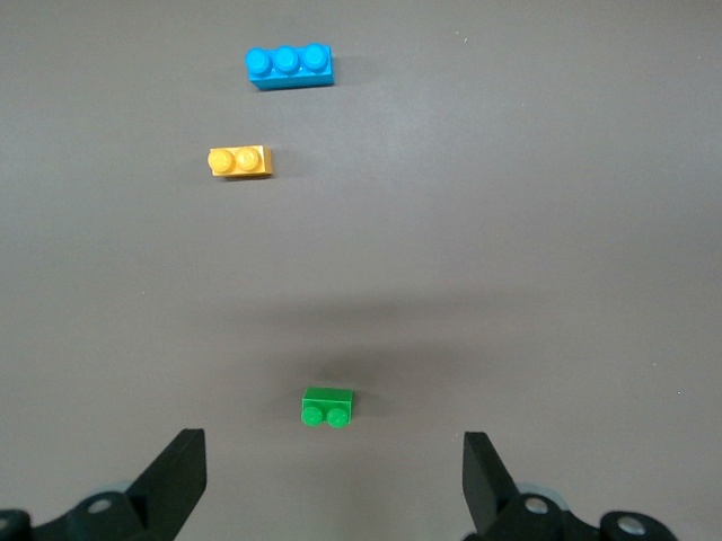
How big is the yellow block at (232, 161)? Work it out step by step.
Actual size ≈ 7.1 cm
Edges: (209, 163), (271, 159)
Size in the image = √((271 − 209)² + (163 − 159)²) = 62 px
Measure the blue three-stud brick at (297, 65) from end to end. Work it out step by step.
Actual size ≈ 9.5 cm
Edges: (247, 70), (332, 63)
Size in the image = √((332 − 247)² + (70 − 63)²) = 85 px
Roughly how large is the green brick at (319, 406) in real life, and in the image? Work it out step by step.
Actual size ≈ 6.1 cm
Edges: (303, 405), (351, 409)
Size in the image = √((351 − 303)² + (409 − 405)²) = 48 px
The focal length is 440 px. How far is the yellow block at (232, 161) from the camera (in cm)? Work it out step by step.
Depth = focal length × actual size ÷ size in the image = 440 × 7.1 ÷ 62 = 50.4 cm
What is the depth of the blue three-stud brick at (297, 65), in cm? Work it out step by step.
Depth = focal length × actual size ÷ size in the image = 440 × 9.5 ÷ 85 = 49.2 cm
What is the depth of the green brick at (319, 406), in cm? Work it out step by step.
Depth = focal length × actual size ÷ size in the image = 440 × 6.1 ÷ 48 = 55.9 cm
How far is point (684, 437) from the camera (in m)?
0.589
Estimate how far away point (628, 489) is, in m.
0.604
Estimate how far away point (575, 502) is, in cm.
60.9
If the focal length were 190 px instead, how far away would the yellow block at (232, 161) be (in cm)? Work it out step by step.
Depth = focal length × actual size ÷ size in the image = 190 × 7.1 ÷ 62 = 21.8 cm
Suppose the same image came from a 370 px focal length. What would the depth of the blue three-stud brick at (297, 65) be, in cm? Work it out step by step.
Depth = focal length × actual size ÷ size in the image = 370 × 9.5 ÷ 85 = 41.4 cm
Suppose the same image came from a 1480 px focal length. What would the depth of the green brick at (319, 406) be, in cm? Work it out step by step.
Depth = focal length × actual size ÷ size in the image = 1480 × 6.1 ÷ 48 = 188.1 cm
